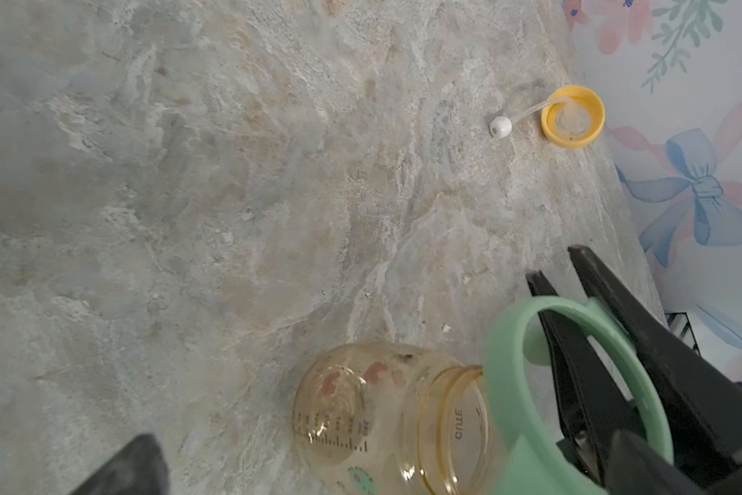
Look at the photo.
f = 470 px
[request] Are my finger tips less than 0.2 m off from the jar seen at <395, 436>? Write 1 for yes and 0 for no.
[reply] 1
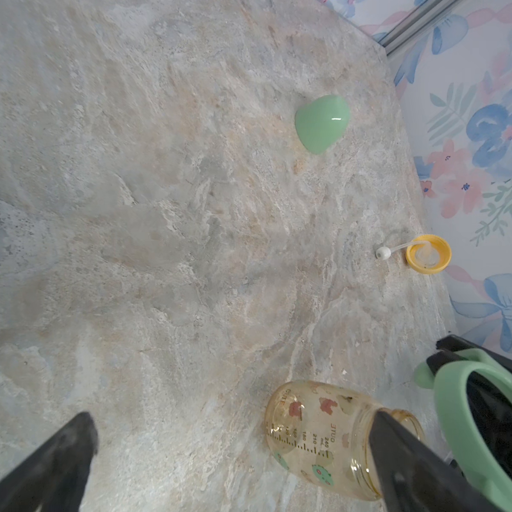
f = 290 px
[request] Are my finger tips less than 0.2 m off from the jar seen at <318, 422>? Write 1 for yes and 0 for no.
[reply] 1
